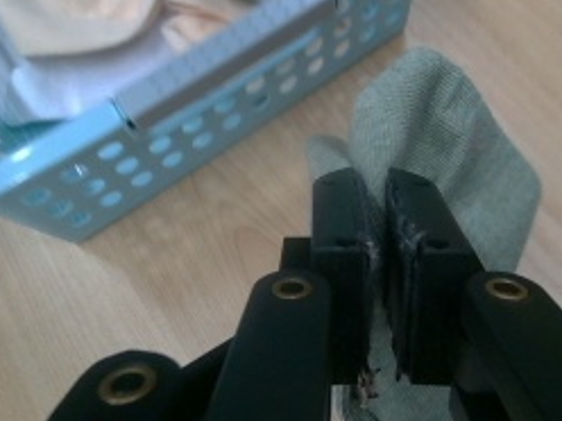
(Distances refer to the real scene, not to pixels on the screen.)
pixel column 293, row 150–pixel column 202, row 227 distance	0.055 m
pixel column 202, row 227 depth estimate	0.227 m
pixel column 96, row 21 or pixel column 193, row 399 nearer camera	Pixel column 193, row 399
camera-nearest of pixel column 10, row 401 and pixel column 472, row 281	Pixel column 472, row 281
pixel column 286, row 69 observed depth	0.207 m
estimated depth of pixel column 293, row 150	0.233 m
real distance pixel column 96, row 21 to pixel column 10, row 401	0.177 m
